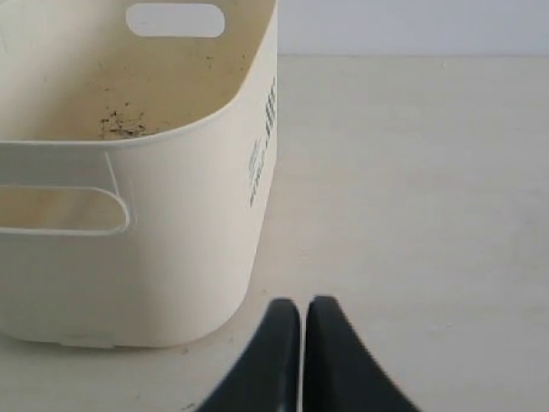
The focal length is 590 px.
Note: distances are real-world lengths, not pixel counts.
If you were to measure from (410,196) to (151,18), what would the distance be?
38.0cm

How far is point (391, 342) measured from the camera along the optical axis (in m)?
0.33

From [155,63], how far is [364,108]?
0.637 feet

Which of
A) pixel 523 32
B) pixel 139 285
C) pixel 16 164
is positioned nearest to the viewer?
pixel 16 164

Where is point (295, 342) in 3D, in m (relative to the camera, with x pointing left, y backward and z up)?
(-0.003, -0.097, -0.022)

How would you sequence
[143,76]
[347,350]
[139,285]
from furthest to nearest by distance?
[143,76] → [139,285] → [347,350]

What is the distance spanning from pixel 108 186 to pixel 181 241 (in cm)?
4.9

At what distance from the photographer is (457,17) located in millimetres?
613

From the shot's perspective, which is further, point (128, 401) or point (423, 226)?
point (423, 226)

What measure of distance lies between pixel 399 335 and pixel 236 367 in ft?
0.86

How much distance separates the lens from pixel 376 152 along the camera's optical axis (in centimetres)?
48.8

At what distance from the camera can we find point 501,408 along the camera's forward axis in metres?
0.29

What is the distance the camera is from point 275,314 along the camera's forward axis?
10.8 cm

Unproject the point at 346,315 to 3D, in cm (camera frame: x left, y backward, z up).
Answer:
(-4.1, -34.4, -6.3)

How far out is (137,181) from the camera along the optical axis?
0.843ft

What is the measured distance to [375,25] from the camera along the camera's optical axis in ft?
2.07

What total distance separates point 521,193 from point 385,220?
10.8cm

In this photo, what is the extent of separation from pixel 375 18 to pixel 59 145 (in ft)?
1.52

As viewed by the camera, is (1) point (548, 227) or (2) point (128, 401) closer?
(2) point (128, 401)

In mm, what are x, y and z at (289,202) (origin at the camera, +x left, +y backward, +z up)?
(-11, -440, 3)

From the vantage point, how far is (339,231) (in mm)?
410

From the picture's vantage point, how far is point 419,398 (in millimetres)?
303

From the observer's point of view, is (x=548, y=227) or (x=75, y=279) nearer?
(x=75, y=279)
